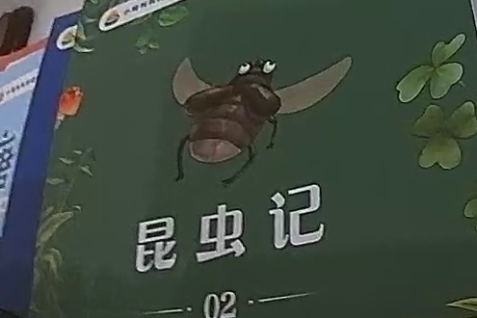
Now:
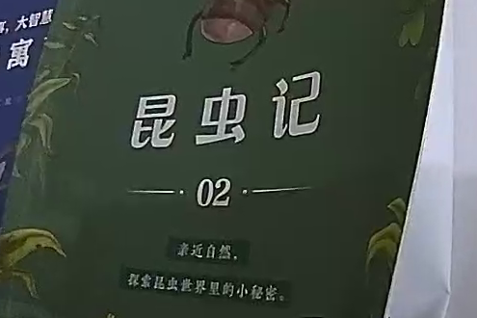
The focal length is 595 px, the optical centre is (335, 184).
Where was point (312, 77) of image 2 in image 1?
moved
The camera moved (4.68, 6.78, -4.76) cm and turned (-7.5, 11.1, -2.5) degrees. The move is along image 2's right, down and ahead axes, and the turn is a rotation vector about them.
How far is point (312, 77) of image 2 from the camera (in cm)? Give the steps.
Match in image 1: it moved, so can't triangulate
Depth: about 14.0 cm
